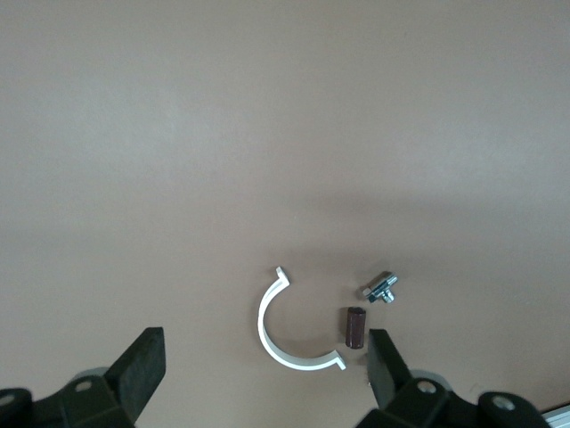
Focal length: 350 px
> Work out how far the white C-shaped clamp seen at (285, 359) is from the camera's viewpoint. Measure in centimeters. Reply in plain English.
The white C-shaped clamp seen at (285, 359) appears at a camera distance of 56 cm.
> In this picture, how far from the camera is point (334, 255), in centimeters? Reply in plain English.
The camera is separated from point (334, 255) by 56 cm.
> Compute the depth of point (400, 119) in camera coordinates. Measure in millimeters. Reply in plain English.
From the viewpoint of this photo, point (400, 119) is 531 mm away.
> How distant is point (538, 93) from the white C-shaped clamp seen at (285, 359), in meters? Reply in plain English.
The estimated distance from point (538, 93) to the white C-shaped clamp seen at (285, 359) is 0.58 m.
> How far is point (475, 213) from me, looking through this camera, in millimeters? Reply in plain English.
The distance between the lens and point (475, 213) is 560 mm.
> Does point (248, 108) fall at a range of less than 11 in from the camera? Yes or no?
No.
